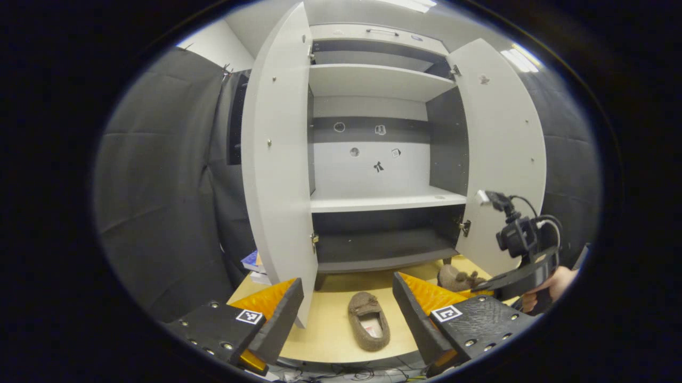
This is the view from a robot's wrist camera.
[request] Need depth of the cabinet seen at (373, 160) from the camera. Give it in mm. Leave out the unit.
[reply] 593
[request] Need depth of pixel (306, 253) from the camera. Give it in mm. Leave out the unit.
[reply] 328
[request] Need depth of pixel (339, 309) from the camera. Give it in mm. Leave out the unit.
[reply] 394
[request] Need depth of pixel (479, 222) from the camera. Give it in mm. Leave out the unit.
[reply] 327
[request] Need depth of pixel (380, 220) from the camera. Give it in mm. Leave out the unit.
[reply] 631
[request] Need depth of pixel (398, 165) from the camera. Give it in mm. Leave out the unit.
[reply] 598
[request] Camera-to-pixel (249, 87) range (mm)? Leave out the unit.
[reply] 122
